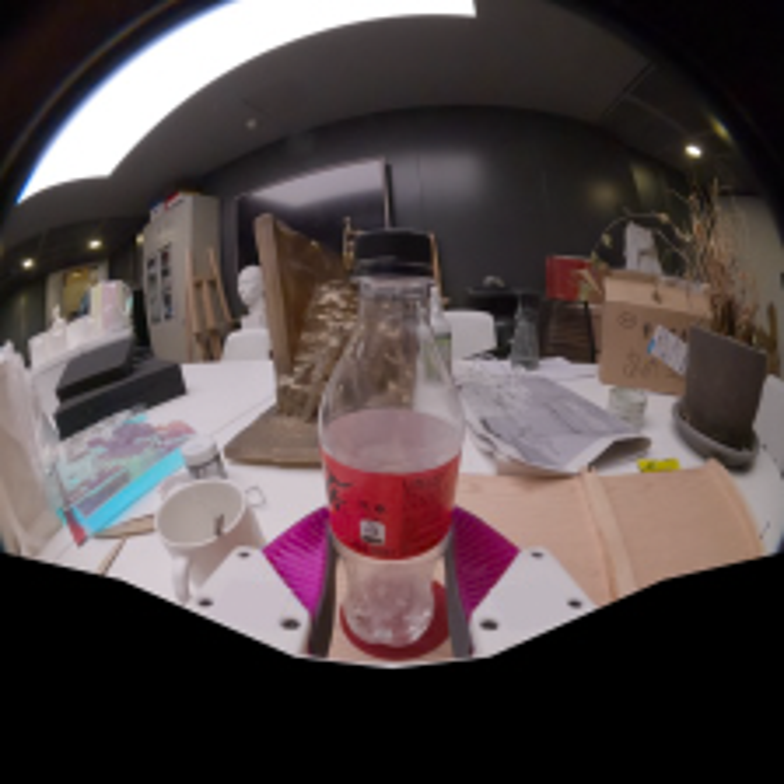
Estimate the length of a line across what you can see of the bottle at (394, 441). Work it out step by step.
True span: about 4.5 cm
Opposite edges: (323, 441), (460, 441)
Span in the image = 460 - 323 = 137 px
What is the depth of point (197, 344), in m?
2.306
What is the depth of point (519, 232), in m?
1.983
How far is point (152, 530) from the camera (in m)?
0.252
